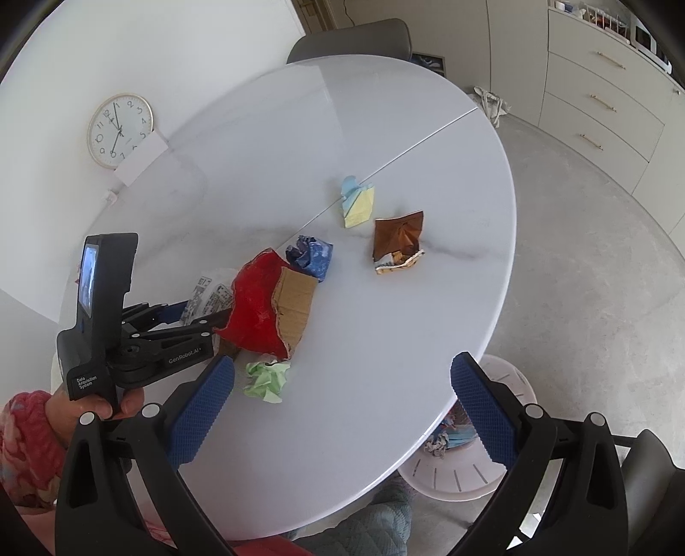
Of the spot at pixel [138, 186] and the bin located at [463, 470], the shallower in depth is the bin located at [463, 470].
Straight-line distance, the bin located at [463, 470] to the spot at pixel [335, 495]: 36.8 centimetres.
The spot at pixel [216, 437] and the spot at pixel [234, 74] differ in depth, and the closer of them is the spot at pixel [216, 437].
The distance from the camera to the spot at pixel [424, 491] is 29.4 centimetres.
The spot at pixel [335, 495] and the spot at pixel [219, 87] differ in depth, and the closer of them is the spot at pixel [335, 495].
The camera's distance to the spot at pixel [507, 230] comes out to 21.3 centimetres.
